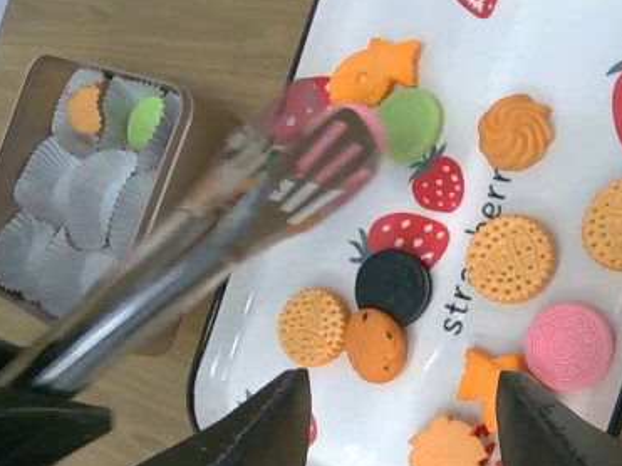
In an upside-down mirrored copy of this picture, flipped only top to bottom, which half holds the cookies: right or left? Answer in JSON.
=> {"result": "right"}
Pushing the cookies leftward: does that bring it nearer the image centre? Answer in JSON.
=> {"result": "yes"}
